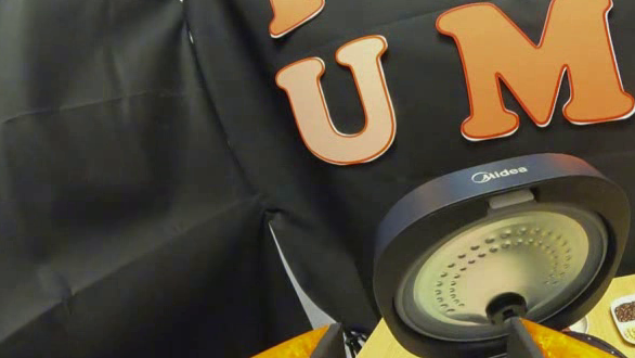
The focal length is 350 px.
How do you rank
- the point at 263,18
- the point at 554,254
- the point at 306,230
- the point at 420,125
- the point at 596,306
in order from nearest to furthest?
the point at 554,254 → the point at 596,306 → the point at 420,125 → the point at 263,18 → the point at 306,230

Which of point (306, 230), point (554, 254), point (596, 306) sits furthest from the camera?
point (306, 230)

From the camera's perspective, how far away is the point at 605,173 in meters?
0.50

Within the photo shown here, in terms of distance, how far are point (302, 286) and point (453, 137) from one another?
2.689 feet

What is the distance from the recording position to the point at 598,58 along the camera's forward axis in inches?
17.60

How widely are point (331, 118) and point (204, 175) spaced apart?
398mm

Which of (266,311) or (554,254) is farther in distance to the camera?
(266,311)

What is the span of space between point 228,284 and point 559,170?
89.4 cm

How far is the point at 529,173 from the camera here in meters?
0.19

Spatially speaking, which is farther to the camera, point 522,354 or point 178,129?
point 178,129

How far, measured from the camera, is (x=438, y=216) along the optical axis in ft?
0.71

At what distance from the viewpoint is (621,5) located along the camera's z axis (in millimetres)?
386

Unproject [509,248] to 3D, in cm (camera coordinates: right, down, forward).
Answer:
(15.8, 6.9, 25.1)

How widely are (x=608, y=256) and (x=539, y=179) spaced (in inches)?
6.20

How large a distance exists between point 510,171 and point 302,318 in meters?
1.13

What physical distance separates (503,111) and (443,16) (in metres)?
0.26

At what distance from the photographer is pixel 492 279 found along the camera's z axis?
27.5cm

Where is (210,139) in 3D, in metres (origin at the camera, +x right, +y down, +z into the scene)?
(-0.329, -0.131, 1.012)

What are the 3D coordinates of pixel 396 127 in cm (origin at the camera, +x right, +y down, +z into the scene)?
(17.3, -13.2, 75.2)

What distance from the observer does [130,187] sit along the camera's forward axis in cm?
72.7

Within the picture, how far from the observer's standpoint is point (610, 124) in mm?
469

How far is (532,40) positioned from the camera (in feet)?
1.69
